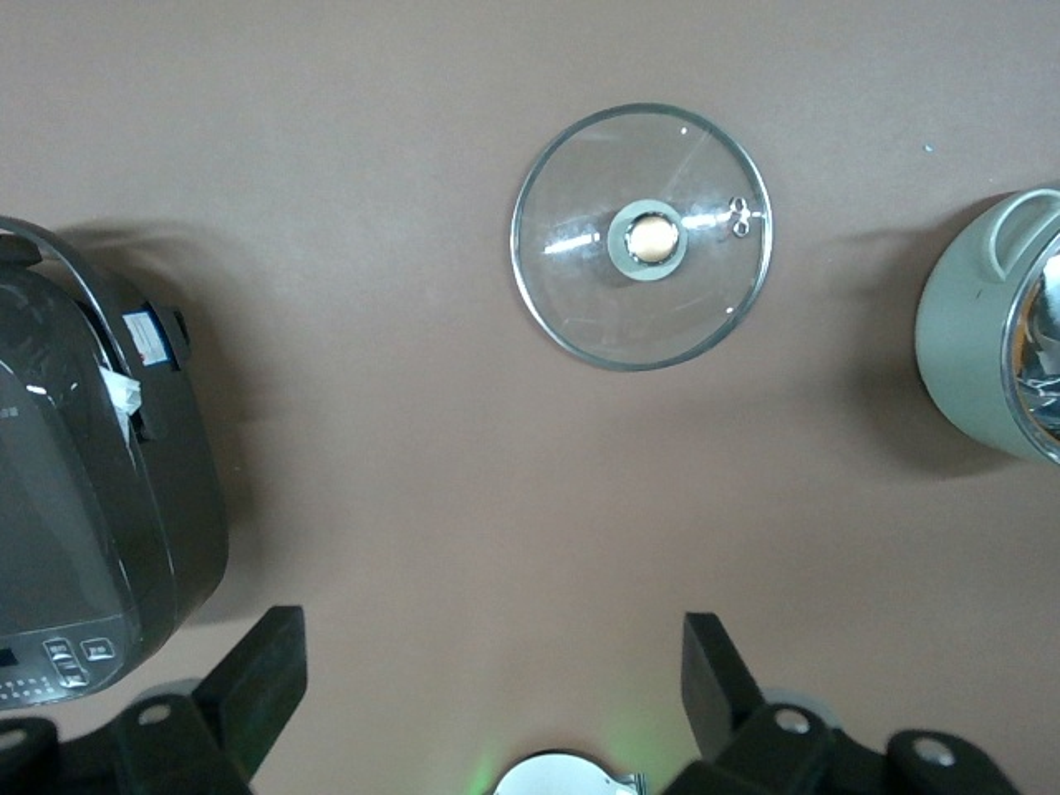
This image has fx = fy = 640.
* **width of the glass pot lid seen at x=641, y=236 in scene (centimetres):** 24.0
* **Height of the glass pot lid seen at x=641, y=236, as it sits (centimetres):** 5.6
